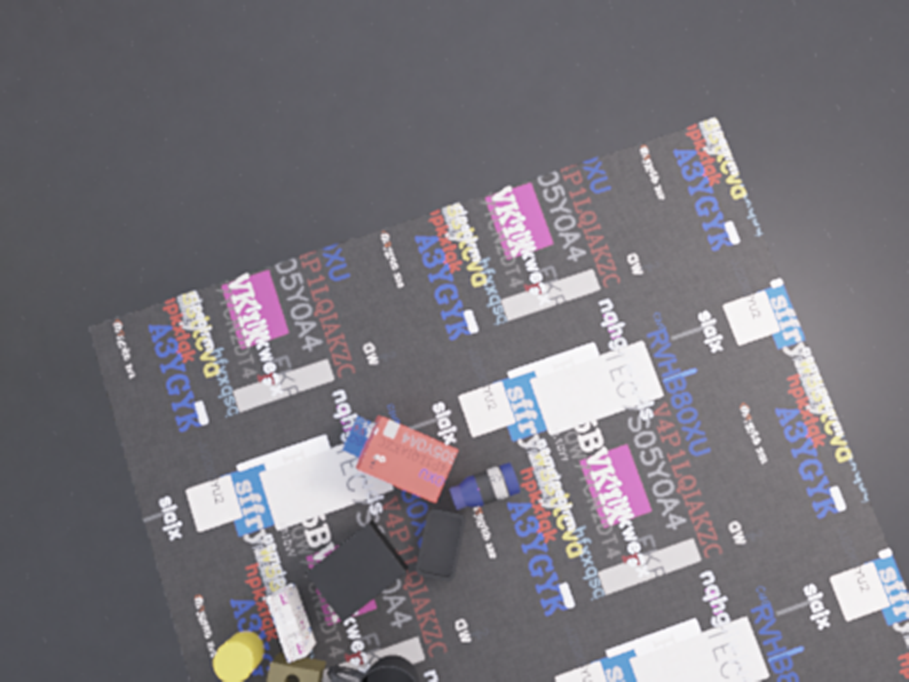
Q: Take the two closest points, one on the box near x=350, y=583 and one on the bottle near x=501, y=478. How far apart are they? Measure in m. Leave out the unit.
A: 0.10
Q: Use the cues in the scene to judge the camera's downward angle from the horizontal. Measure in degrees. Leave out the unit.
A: 83
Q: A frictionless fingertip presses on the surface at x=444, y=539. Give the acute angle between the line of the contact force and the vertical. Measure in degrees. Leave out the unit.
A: 0
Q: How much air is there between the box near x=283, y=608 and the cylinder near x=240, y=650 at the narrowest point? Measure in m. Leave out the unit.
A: 0.04
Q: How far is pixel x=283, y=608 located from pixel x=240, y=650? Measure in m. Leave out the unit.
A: 0.07
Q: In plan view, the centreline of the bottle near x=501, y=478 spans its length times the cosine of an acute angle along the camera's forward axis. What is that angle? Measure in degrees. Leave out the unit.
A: 70
